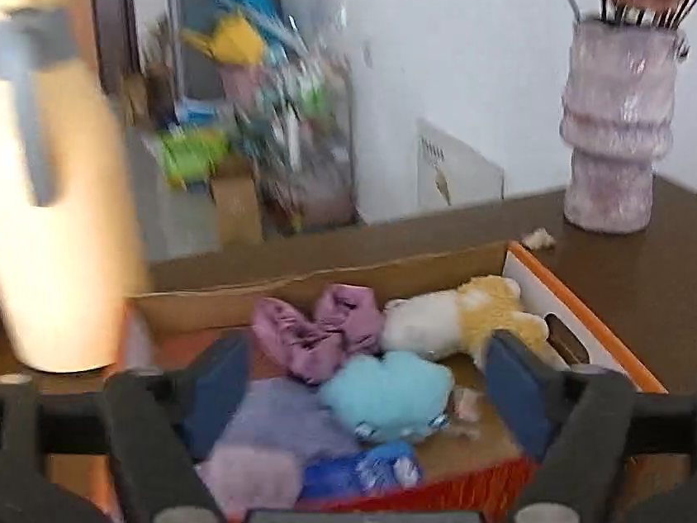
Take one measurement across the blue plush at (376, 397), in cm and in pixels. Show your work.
Actual span ~ 8.8 cm
Edges: (322, 400), (449, 394)
Span in pixels = sqrt((449 - 322)**2 + (400 - 394)**2) = 127 px
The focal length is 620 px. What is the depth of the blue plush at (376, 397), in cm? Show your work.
Distance from the camera = focal length * actual span / span in pixels = 620 * 8.8 / 127 = 43.0 cm
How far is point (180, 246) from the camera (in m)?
2.362
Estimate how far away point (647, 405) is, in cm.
8.8
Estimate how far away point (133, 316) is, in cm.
43.0
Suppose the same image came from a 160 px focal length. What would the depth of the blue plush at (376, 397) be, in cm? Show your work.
Distance from the camera = focal length * actual span / span in pixels = 160 * 8.8 / 127 = 11.1 cm
